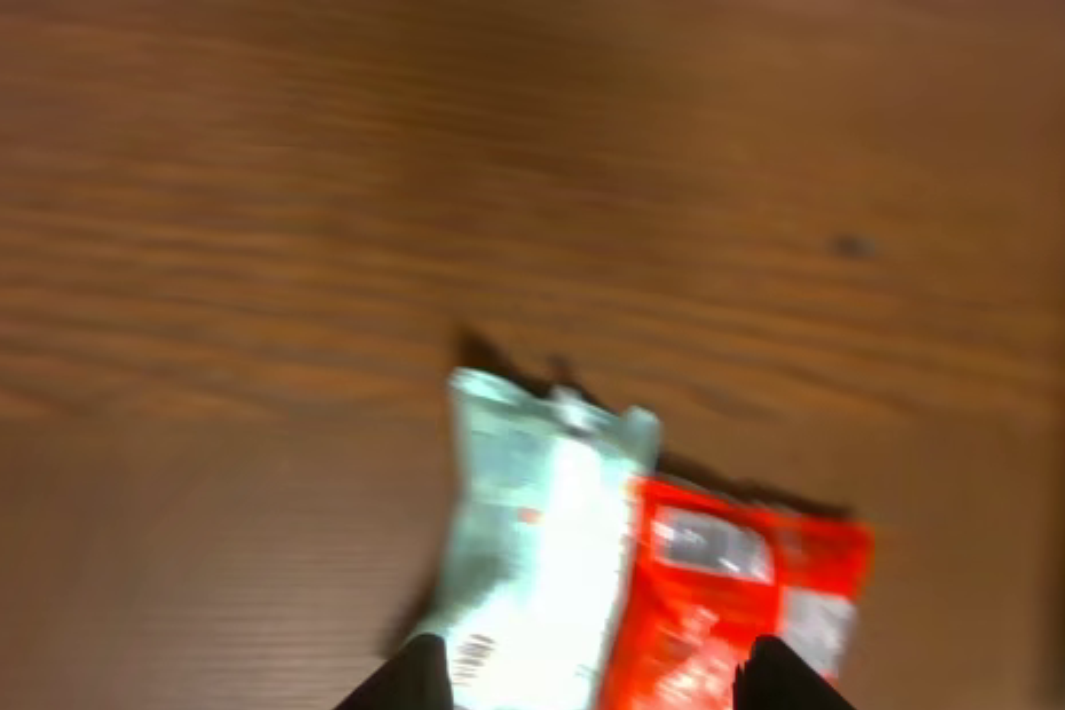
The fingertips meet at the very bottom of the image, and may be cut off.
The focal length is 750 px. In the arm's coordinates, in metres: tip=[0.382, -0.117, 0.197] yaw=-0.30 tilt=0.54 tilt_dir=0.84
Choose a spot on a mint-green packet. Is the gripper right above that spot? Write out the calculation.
Mint-green packet: pixel (553, 454)
Where the gripper would land: (456, 514)
Gap right in the image ≈ 0.032 m
Gap up in the image ≈ 0.025 m
Image right, in the arm's axes = (cos(yaw), sin(yaw)) = (cos(-0.30), sin(-0.30)) = (0.955, -0.296)
Image up, in the arm's axes = (-sin(yaw), cos(yaw)) = (0.296, 0.955)
Move = gap right × image right + gap up × image up = 0.032 × (0.955, -0.296) + 0.025 × (0.296, 0.955) = (0.038, 0.014) m
Target = tip + move = (0.382, -0.117) + (0.038, 0.014) = (0.420, -0.103) m
Distance to move = √(0.038² + 0.014²) = 0.040 m
Lined up (within 0.02 m)? 0.040 ≥ 0.02, so no
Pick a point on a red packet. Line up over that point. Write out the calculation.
Red packet: pixel (747, 571)
Where the gripper would land: (456, 514)
Gap right in the image ≈ 0.110 m
Gap up in the image ≈ -0.020 m
Image right, in the arm's axes = (cos(yaw), sin(yaw)) = (cos(-0.30), sin(-0.30)) = (0.955, -0.296)
Image up, in the arm's axes = (-sin(yaw), cos(yaw)) = (0.296, 0.955)
Move = gap right × image right + gap up × image up = 0.110 × (0.955, -0.296) + (-0.020) × (0.296, 0.955) = (0.099, -0.052) m
Target = tip + move = (0.382, -0.117) + (0.099, -0.052) = (0.481, -0.169) m
Distance to move = √(0.099² + (-0.052)²) = 0.112 m
Lined up before moving (within 0.02 m)? 0.112 ≥ 0.02, so no
